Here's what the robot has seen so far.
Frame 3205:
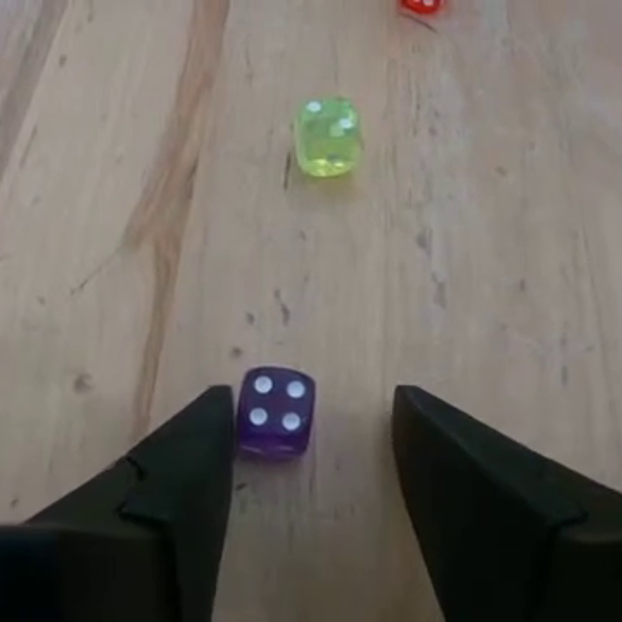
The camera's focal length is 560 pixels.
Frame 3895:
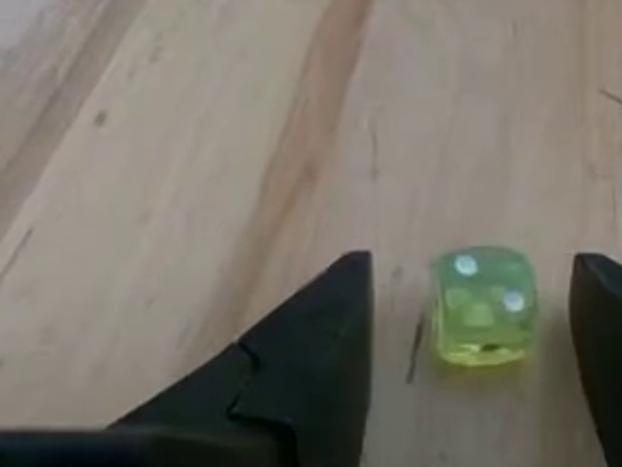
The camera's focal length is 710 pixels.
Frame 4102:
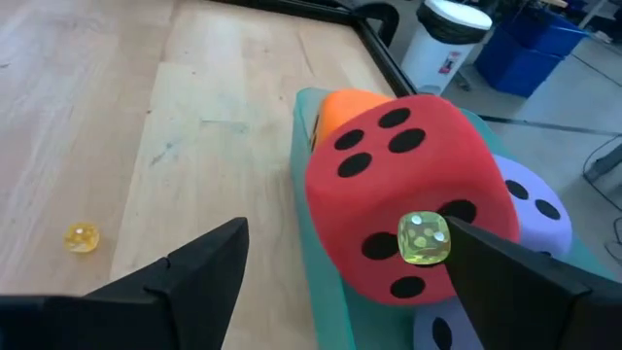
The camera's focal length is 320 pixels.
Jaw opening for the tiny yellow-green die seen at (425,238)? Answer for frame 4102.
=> 16 millimeters
